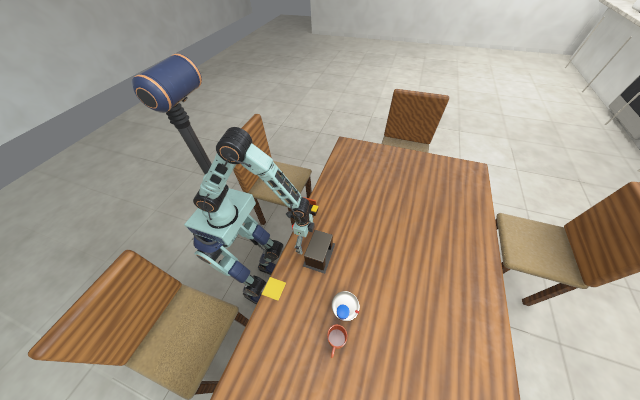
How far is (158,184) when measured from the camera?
2632 millimetres

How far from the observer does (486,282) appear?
1100mm

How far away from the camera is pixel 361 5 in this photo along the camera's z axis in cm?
503.3

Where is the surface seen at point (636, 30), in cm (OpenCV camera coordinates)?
(443.0, -237.2, 317.9)

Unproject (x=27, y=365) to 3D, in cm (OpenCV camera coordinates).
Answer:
(-203.6, 115.2, 158.1)

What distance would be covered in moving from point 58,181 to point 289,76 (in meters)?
3.668

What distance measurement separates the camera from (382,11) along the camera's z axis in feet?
16.369

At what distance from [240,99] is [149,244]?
2695mm

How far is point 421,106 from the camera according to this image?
1910 mm

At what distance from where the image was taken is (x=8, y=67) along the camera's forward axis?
3.101 meters

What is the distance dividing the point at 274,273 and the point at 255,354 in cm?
34.4

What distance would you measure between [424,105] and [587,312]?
1976mm

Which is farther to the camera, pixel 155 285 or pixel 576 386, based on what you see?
pixel 576 386

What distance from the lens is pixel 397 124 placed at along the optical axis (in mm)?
2101

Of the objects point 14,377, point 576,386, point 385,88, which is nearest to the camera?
point 576,386

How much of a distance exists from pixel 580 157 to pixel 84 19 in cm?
739.4

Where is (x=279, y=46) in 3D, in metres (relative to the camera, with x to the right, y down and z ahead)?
(-0.944, -3.579, 5.297)

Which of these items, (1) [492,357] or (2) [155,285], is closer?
(1) [492,357]

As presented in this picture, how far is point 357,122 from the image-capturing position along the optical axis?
10.792 feet

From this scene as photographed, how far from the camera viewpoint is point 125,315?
1.076m

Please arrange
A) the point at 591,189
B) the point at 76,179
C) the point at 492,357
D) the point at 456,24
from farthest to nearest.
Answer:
the point at 456,24
the point at 76,179
the point at 591,189
the point at 492,357

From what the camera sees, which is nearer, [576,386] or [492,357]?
[492,357]

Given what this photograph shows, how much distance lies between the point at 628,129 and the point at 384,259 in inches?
162.56
